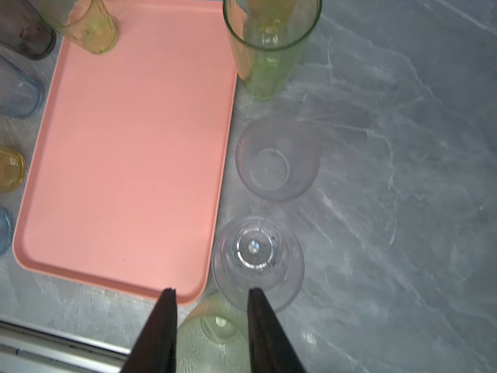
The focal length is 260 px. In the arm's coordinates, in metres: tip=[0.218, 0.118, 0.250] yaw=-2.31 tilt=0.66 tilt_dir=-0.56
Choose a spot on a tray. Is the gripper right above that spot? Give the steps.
Tray: pixel (117, 216)
Where the gripper would land: (244, 235)
Gap right in the picture ≈ -0.170 m
Gap up in the picture ≈ 0.018 m
Picture right, in the arm's axes = (cos(yaw), sin(yaw)) = (cos(-2.31), sin(-2.31)) = (-0.674, -0.739)
Picture up, in the arm's axes = (-sin(yaw), cos(yaw)) = (0.739, -0.674)
Move = gap right · picture right + gap up · picture up = -0.170 · (-0.674, -0.739) + 0.018 · (0.739, -0.674) = (0.128, 0.113) m
Target = tip + move = (0.218, 0.118) + (0.128, 0.113) = (0.346, 0.231) m
Length of the move = √(0.128² + 0.113²) = 0.171 m
Lined up (within 0.02 m)? 0.171 ≥ 0.02, so no
